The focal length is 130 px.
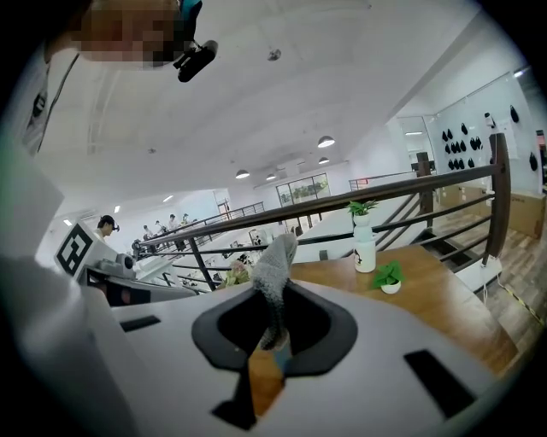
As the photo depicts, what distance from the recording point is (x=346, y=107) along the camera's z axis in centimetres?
268.4

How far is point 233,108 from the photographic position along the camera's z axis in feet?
7.963

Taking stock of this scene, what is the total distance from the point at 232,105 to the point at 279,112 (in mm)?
1259

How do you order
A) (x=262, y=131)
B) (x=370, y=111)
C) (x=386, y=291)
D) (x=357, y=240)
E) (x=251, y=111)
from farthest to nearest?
(x=262, y=131) → (x=251, y=111) → (x=370, y=111) → (x=357, y=240) → (x=386, y=291)

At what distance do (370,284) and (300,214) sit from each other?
1.529ft

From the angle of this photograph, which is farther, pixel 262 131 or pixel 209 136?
pixel 262 131

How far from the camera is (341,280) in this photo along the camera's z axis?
1.377 feet

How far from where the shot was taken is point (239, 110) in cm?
253.8

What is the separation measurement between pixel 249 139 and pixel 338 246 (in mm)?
3880

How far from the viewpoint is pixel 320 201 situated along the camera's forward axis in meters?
0.654

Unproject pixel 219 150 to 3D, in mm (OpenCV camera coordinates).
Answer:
(-1849, -2092, 3686)

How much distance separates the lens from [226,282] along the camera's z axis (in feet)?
1.737

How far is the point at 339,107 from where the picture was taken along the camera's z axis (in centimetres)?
284.0

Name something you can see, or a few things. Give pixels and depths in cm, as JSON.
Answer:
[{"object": "grey cloth", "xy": [277, 266], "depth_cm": 9.8}]

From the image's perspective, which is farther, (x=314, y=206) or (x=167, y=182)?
(x=167, y=182)

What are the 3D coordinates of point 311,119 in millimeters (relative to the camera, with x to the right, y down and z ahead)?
(1059, -2953, 3372)

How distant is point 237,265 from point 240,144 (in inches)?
166.14

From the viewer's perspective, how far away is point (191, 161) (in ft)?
10.659
